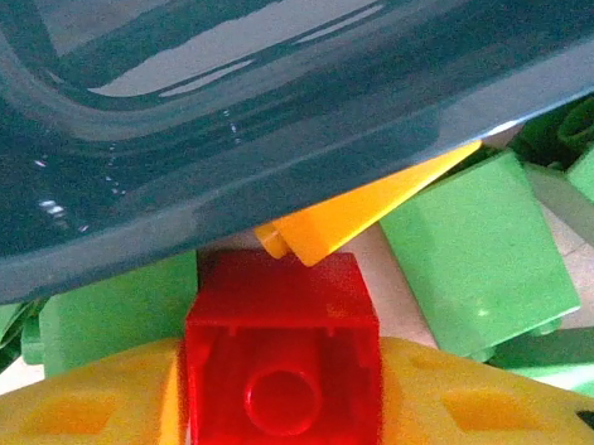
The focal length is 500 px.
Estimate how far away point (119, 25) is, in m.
0.112
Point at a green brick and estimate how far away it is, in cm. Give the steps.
Location: (473, 245)
Edge pixels: (414, 293), (548, 230)
Size in the image = √((548 − 414)² + (293 − 230)²) = 148 px
Actual size ≈ 3.0 cm
Depth = focal length × actual size / size in the image = 500 × 3.0 / 148 = 10.1 cm
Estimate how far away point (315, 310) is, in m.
0.083
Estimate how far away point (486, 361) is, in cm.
11.0
